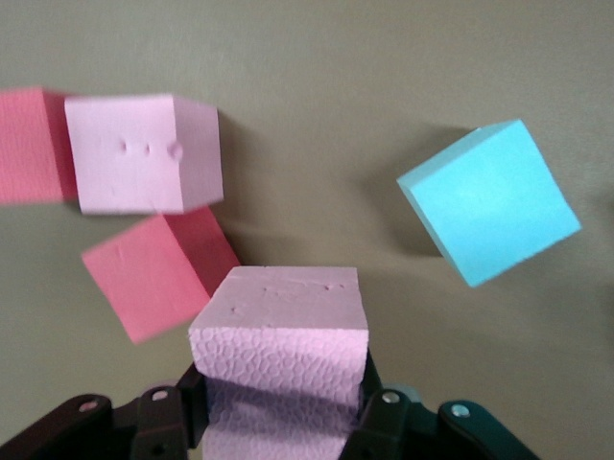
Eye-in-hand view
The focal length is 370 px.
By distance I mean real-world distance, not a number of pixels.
The straight-line distance between point 380,34 and point 91,177 is 18.6 centimeters.
The estimated depth of point 91,177 from the camera is 20.2 centimeters.
In this image, the depth of point 254,64 is roughly 23.5 centimeters.
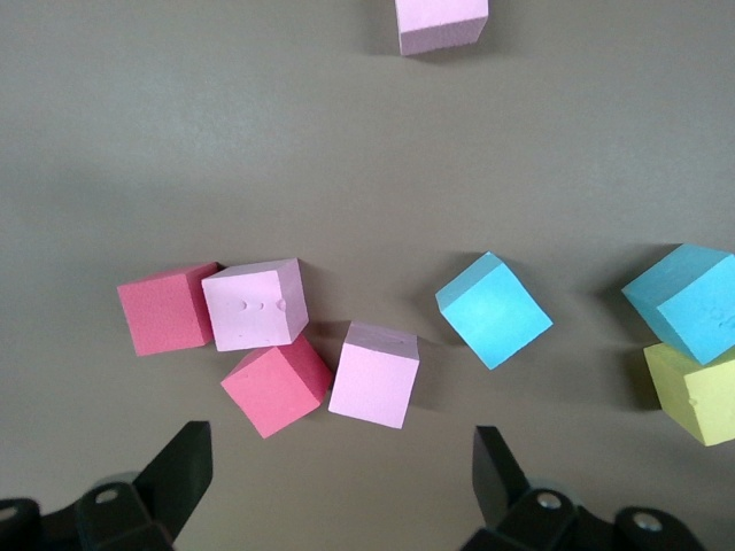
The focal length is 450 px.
The straight-line distance between point 616,46 and point 446,410 is 33.2 centimeters.
The estimated depth of point 190,388 from the camera is 43.1 centimeters.
In this image, the depth of point 164,253 is roughly 40.5 centimeters.
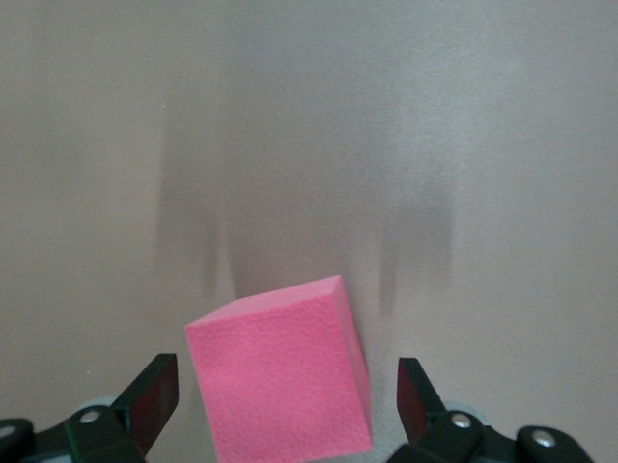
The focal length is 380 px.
The straight-line distance between point 467,391 and point 15,389 is 25.8 centimeters.
The estimated depth of point 431,290 from the camera is 19.1 centimeters.
In this image, the depth of point 15,389 is roughly 22.2 centimeters.
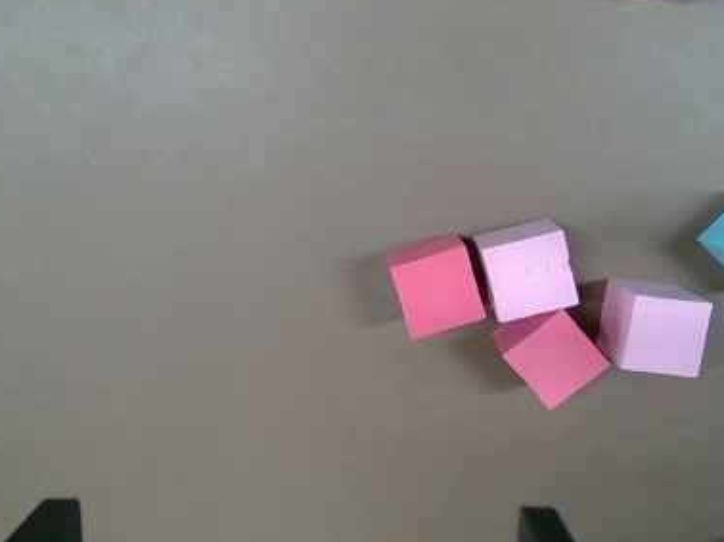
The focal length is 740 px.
The straight-line distance between point 242,290 and point 119,27 is 23.5 centimeters.
The estimated depth of point 382,223 from the camera is 61.9 centimeters.
In this image, the depth of point 196,196 is roughly 61.7 centimeters.
